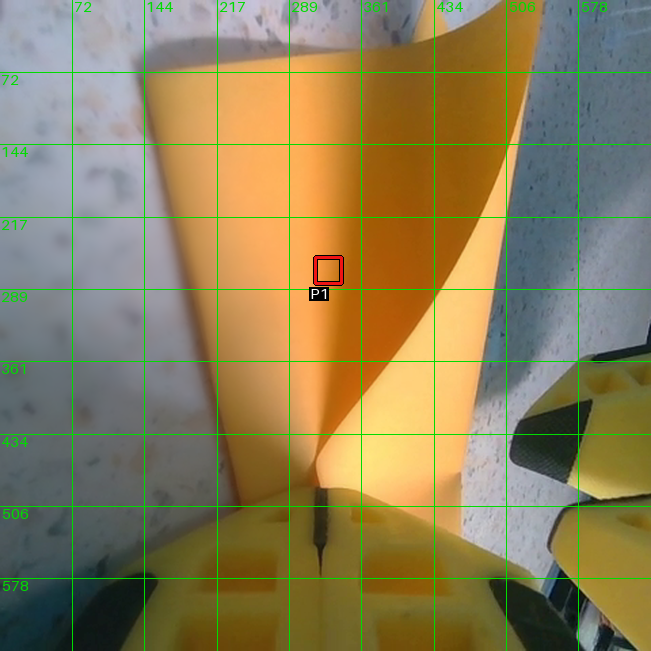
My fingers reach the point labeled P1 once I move 0.1 cm to the right, 4.3 cm up and 0.9 cm forward.
